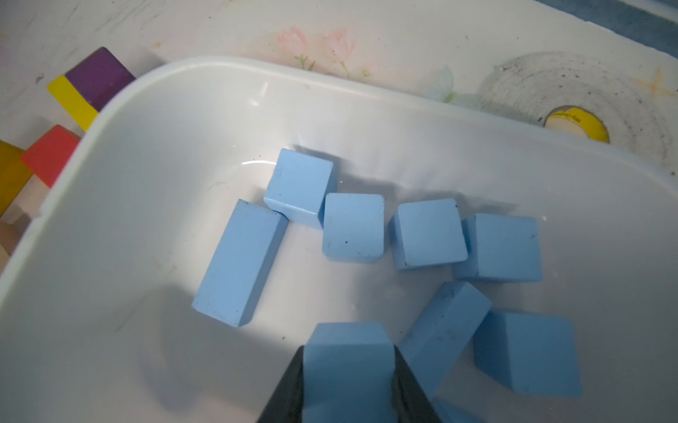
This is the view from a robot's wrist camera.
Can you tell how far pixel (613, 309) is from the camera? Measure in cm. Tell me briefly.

Pixel (613, 309) sits about 11.0 cm away.

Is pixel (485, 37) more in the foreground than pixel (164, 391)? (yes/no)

no

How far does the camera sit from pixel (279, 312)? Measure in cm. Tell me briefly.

Depth: 13.7 cm.

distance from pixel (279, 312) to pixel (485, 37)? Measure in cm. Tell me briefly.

They're about 24.5 cm apart.

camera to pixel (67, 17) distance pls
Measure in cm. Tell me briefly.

It's 19.8 cm away.

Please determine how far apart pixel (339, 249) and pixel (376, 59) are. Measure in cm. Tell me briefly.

approx 15.0 cm

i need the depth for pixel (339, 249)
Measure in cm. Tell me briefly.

The depth is 11.8 cm.

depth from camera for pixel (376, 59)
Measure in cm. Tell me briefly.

Its depth is about 18.6 cm.

